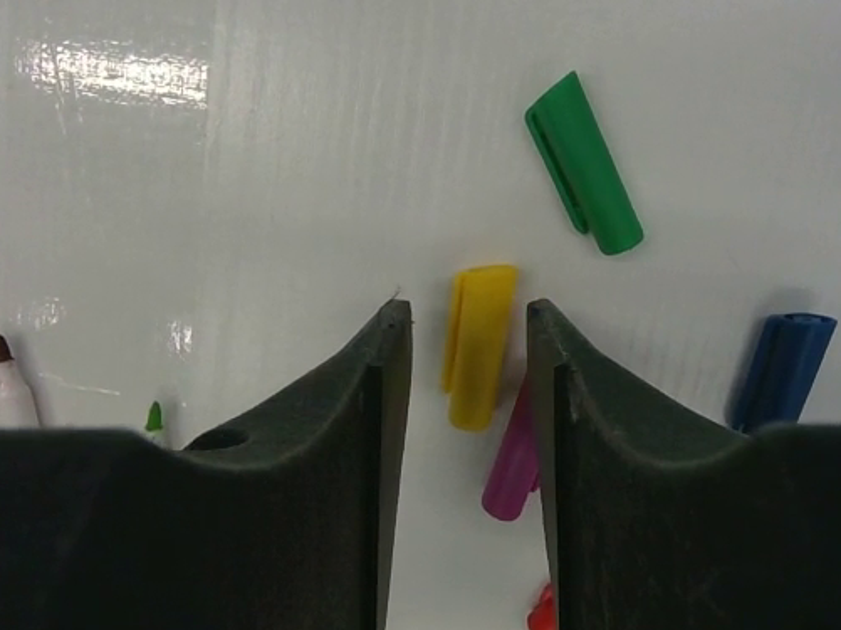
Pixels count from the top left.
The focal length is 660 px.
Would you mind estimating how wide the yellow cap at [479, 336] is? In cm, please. approximately 1.5cm
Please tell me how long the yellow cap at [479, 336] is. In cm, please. approximately 4.2cm
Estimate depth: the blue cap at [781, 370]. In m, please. approximately 0.158m
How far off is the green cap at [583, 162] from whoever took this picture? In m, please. approximately 0.147m
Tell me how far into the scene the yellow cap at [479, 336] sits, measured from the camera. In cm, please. approximately 15.9cm
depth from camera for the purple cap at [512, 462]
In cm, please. approximately 16.5cm
